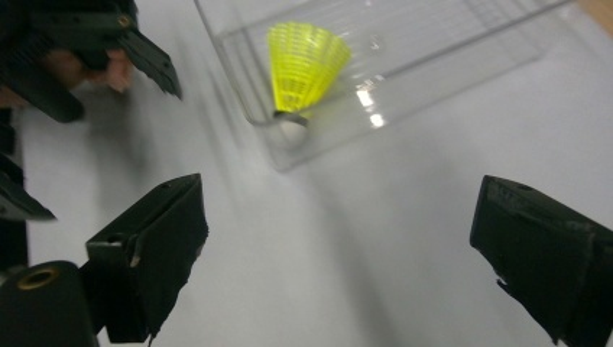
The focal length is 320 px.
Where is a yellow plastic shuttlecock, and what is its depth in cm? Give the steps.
Pixel: (310, 52)
Opposite edges: (275, 96), (319, 28)
Span in the image = √((319 − 275)² + (96 − 28)²) = 81 px
Actual span ≈ 5.8 cm
Distance = focal length × actual span ÷ span in the image = 320 × 5.8 ÷ 81 = 22.9 cm
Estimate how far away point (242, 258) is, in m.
0.224
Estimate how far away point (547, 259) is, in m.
0.066
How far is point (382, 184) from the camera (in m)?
0.235
